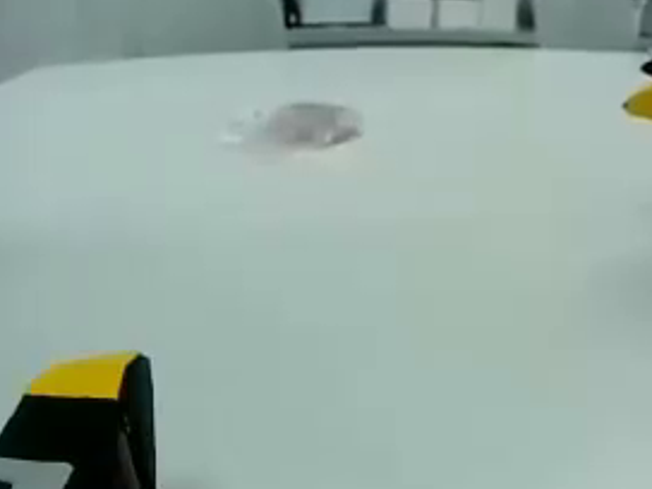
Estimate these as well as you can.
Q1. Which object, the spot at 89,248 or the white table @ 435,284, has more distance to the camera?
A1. The spot at 89,248

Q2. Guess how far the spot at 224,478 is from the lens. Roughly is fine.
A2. Approximately 14 centimeters

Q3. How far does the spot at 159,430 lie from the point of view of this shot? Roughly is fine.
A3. Approximately 16 centimeters

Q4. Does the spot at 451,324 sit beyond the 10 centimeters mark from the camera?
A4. Yes

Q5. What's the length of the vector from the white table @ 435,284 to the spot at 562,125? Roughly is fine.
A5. Approximately 35 centimeters

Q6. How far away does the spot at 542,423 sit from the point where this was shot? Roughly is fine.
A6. Approximately 15 centimeters

